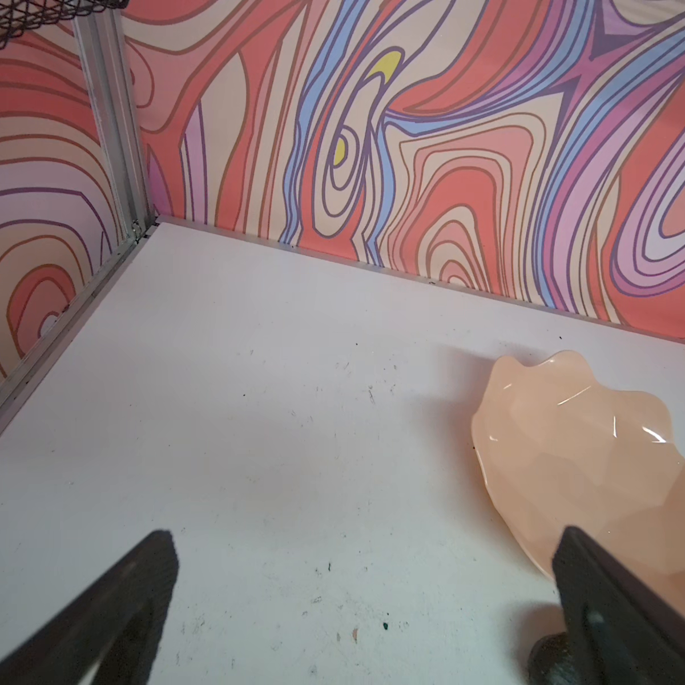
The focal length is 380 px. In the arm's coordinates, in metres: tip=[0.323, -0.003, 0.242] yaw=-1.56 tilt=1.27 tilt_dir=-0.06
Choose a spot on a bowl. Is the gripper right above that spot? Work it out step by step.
Bowl: pixel (579, 463)
Spot straight below the gripper: below the picture
Gap right in the picture: about 0.297 m
Gap up in the picture: about 0.173 m
Picture right, in the arm's axes = (cos(yaw), sin(yaw)) = (cos(-1.56), sin(-1.56)) = (0.011, -1.000)
Picture up, in the arm's axes = (-sin(yaw), cos(yaw)) = (1.000, 0.011)
Move = gap right * picture right + gap up * picture up = 0.297 * (0.011, -1.000) + 0.173 * (1.000, 0.011) = (0.176, -0.295) m
New position = tip + move = (0.323, -0.003) + (0.176, -0.295) = (0.499, -0.298) m
Distance to move = sqrt(0.176^2 + (-0.295)^2) = 0.344 m
Lined up (within 0.02 m)? 0.344 >= 0.02, so no
